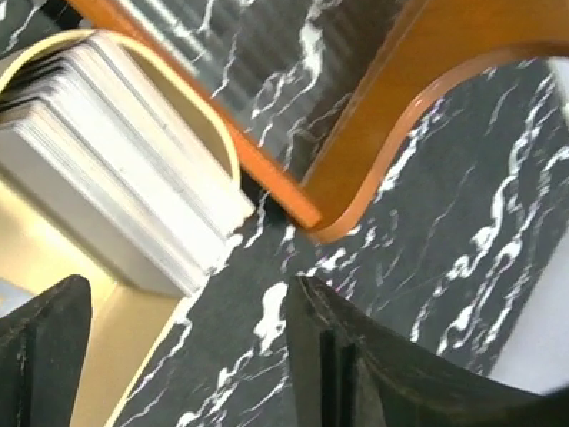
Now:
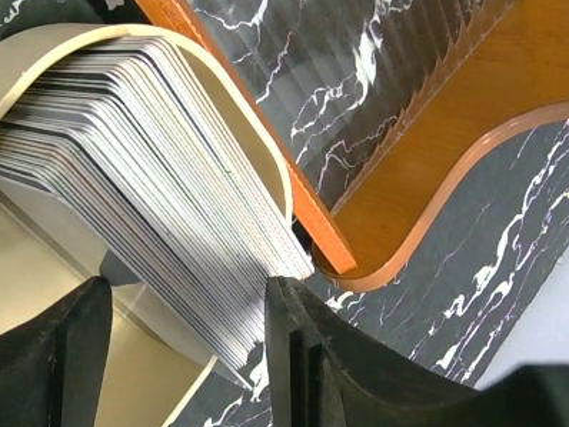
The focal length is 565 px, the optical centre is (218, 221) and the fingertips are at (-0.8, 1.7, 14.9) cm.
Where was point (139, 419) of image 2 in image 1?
[130, 348]
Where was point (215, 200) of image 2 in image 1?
[155, 145]
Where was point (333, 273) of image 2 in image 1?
[303, 228]
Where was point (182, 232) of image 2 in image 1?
[132, 167]
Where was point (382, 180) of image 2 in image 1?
[341, 148]
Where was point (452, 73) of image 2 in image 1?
[392, 52]
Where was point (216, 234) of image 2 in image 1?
[159, 171]
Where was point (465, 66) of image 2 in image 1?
[402, 44]
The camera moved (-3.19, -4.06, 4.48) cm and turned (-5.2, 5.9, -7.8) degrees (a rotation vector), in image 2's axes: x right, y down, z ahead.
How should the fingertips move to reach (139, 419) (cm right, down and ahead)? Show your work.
In image 1: (130, 348)
Lens distortion: small
With the camera's turn undone = (130, 348) rotated by (5.2, -5.9, 7.8) degrees = (58, 280)
Disparity in y = 280 - 419 = -139 px
Pixels from centre = 280 - 221 = 59 px
Depth = (focal length * move down - pixels from centre * move ahead) / disparity = (565 * (-4.06) - 59 * 4.48) / (-139) = (-2293.9 - 264.32) / (-139) = -2558.22 / (-139) = 18.4 cm
Right of the camera = (x - centre x) * depth / focal length = (139 - 218) * 18.4 / 565 = -2.6 cm
Down from the camera = (y - centre y) * depth / focal length = (419 - 221) * 18.4 / 565 = 6.4 cm
From the fingertips = (right, down, depth) - fingertips = (-2.6, 6.4, 18.4) - (-0.8, 1.7, 14.9) = (-1.8, 4.7, 3.5) cm
Between the fingers? no
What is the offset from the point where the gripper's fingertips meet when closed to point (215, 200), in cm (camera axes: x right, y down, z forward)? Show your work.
In image 1: (155, 145)
Lens distortion: small
With the camera's turn undone = (155, 145) rotated by (5.2, -5.9, 7.8) degrees = (109, 78)
Disparity in y = 78 - 200 = -122 px
Pixels from centre = 78 - 221 = -143 px
Depth = (focal length * move down - pixels from centre * move ahead) / disparity = (565 * (-4.06) - (-143) * 4.48) / (-122) = (-2293.9 - (-640.64)) / (-122) = -1653.26 / (-122) = 13.6 cm
Right of the camera = (x - centre x) * depth / focal length = (215 - 218) * 13.6 / 565 = -0.1 cm
Down from the camera = (y - centre y) * depth / focal length = (200 - 221) * 13.6 / 565 = -0.5 cm
From the fingertips = (right, down, depth) - fingertips = (-0.1, -0.5, 13.6) - (-0.8, 1.7, 14.9) = (0.7, -2.2, -1.3) cm
Between the fingers? no
